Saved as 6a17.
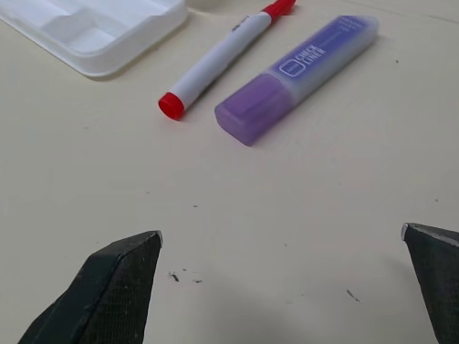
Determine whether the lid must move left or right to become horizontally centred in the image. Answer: Right.
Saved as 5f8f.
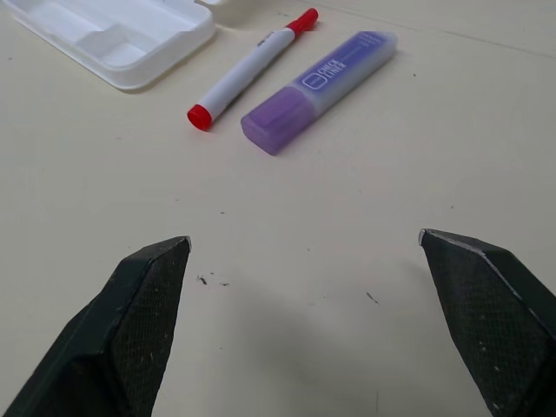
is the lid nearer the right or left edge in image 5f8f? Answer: Left.
